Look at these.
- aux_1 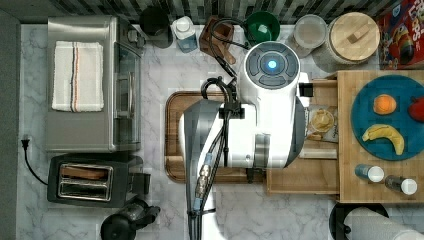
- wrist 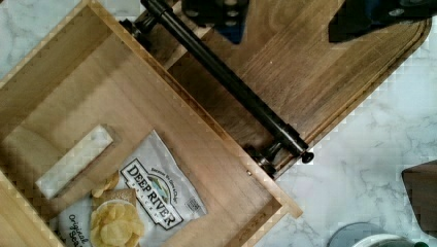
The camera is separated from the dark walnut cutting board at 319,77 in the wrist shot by 445 millimeters.
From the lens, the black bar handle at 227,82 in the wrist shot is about 385 millimeters away.
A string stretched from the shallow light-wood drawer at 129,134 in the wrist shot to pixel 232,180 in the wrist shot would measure 158 millimeters.
